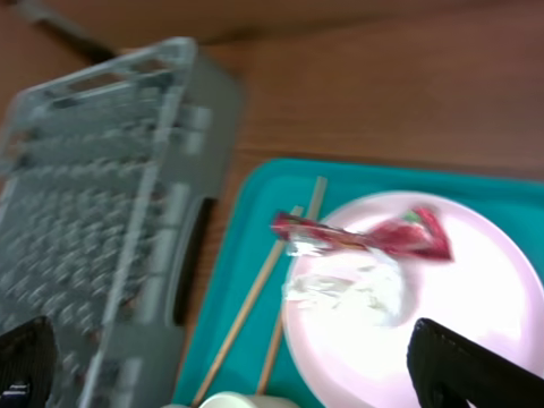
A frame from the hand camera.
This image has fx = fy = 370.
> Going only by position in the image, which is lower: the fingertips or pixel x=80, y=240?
the fingertips
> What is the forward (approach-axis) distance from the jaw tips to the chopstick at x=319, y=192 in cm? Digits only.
26.4
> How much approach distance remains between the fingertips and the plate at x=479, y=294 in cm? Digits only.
13.4
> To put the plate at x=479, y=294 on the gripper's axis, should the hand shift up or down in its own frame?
down
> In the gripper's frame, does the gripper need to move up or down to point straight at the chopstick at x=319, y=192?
down
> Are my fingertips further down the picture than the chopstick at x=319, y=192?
yes
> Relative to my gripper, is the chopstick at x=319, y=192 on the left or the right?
right
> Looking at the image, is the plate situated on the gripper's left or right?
right
